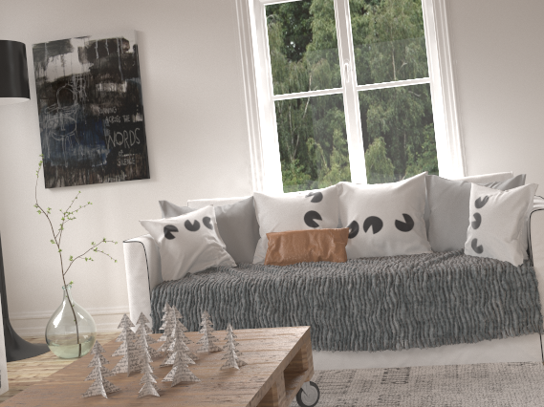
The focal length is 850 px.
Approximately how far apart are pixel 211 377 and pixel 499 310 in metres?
1.49

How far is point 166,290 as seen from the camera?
3.92 metres

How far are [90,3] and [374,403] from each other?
10.3 ft

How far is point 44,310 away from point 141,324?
2577mm

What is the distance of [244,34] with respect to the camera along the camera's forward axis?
4957mm

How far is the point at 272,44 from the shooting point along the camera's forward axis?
16.8ft

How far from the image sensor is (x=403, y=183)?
4168 mm

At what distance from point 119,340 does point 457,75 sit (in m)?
2.72

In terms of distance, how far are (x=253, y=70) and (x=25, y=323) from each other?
7.04ft

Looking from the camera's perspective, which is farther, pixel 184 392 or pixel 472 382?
pixel 472 382

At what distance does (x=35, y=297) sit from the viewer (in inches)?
210

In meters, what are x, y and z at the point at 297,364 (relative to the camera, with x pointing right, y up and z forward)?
(0.09, -0.59, 3.15)

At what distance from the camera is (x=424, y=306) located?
3.66 metres

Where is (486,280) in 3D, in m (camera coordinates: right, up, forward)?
(0.90, -0.32, 3.60)

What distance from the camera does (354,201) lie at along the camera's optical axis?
4207 millimetres

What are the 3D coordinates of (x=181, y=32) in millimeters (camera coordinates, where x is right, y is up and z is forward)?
(-545, 1024, 5024)

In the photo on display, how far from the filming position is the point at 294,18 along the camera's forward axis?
5083 mm

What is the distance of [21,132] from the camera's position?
5286mm

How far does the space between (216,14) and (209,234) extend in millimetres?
1509

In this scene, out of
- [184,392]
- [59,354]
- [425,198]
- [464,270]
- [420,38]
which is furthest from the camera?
[420,38]

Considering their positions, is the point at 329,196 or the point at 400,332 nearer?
the point at 400,332

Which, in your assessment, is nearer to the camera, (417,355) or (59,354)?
(417,355)

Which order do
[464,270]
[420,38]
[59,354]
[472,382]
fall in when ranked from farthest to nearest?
[420,38] → [59,354] → [464,270] → [472,382]
